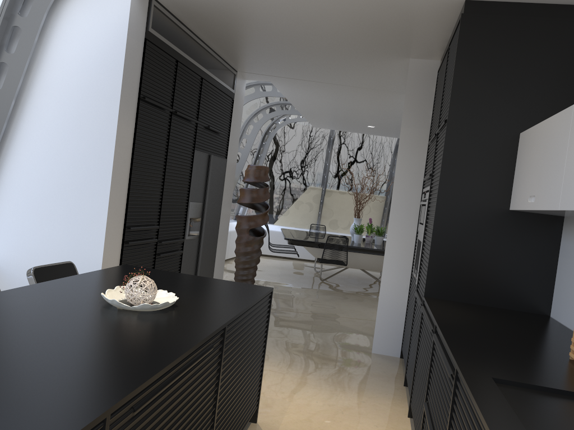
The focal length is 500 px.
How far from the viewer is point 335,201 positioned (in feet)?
38.6

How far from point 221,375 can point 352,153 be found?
31.7 feet

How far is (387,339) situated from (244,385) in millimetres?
2542

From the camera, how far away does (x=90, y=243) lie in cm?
382

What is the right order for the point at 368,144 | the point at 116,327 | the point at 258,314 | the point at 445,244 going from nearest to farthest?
the point at 116,327 → the point at 258,314 → the point at 445,244 → the point at 368,144

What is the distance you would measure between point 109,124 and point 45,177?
0.68m

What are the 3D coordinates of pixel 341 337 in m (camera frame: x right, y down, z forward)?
(0.59, 1.32, 5.34)

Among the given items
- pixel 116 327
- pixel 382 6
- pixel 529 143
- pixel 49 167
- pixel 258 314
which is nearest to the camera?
pixel 116 327

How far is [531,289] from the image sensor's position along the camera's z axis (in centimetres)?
331

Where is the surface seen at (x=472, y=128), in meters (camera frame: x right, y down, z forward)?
(1.26, -0.59, 3.36)

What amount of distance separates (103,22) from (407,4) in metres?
2.26

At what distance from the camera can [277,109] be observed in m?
9.70

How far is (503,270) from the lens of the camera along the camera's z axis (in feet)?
11.0

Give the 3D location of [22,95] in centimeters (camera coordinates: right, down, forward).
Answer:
(-209, -95, 393)

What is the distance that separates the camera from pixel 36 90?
3903 mm

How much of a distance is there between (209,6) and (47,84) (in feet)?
4.70

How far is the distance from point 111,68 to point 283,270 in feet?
21.0

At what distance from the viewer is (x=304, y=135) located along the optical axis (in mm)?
11279

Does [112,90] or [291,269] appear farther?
[291,269]

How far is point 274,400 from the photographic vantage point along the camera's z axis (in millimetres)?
3486

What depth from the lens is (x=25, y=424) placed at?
3.58 ft

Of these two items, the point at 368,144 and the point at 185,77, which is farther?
the point at 368,144

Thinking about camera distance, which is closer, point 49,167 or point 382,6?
point 382,6
